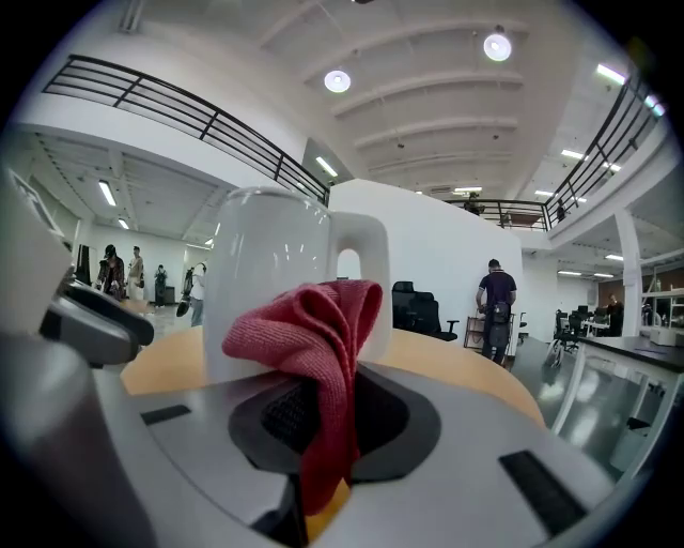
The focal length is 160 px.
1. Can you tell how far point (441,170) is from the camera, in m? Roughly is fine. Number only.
5.24
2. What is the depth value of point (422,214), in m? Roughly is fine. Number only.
2.86
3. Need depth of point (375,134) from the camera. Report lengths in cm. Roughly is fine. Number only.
437
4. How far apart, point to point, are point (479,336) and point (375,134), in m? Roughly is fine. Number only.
6.54
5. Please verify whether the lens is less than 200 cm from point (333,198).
No
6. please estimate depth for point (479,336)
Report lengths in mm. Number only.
2099
